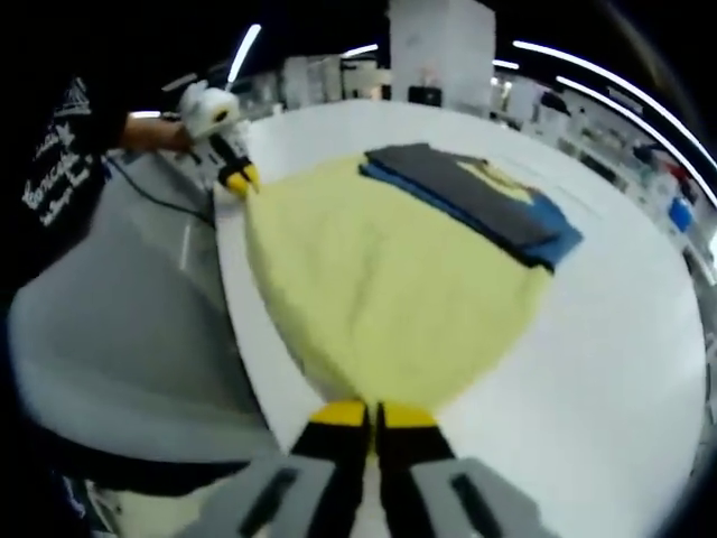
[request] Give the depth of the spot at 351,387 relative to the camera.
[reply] It's roughly 12.3 cm from the lens.
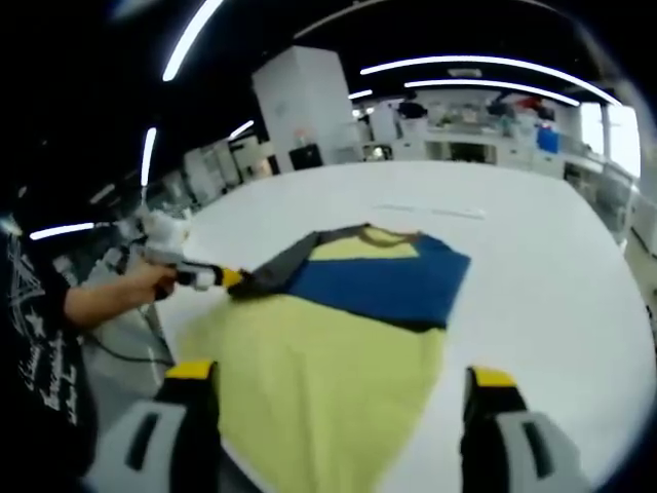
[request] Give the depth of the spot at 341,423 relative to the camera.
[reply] It's roughly 16.3 cm from the lens.
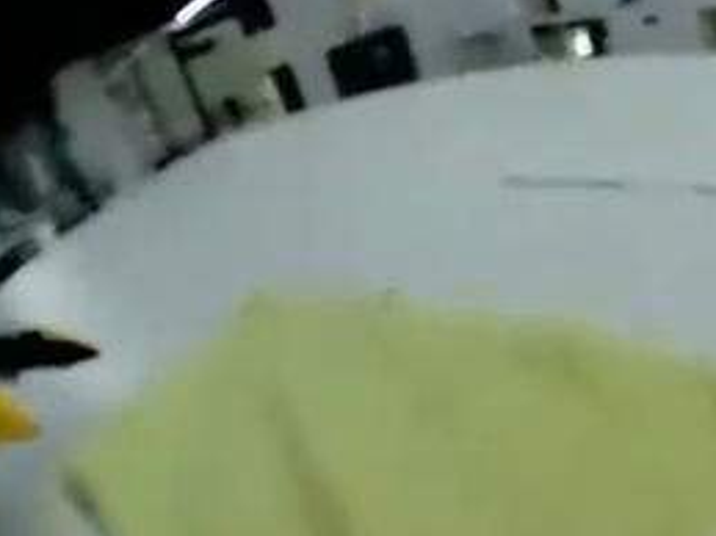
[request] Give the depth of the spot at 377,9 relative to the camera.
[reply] It's roughly 296.9 cm from the lens.
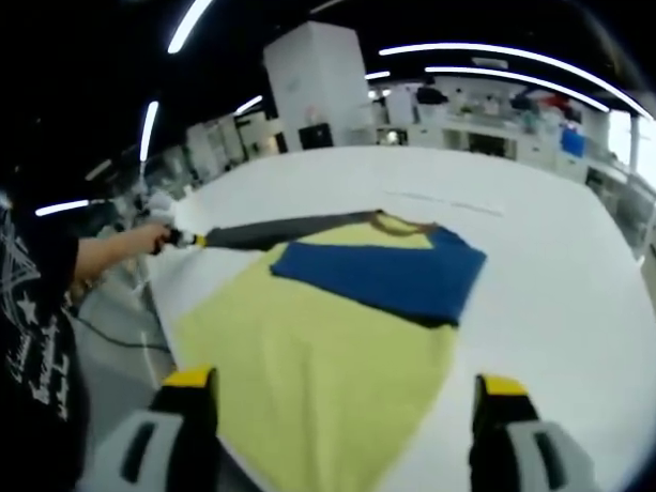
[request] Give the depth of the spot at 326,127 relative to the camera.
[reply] It's roughly 259.8 cm from the lens.
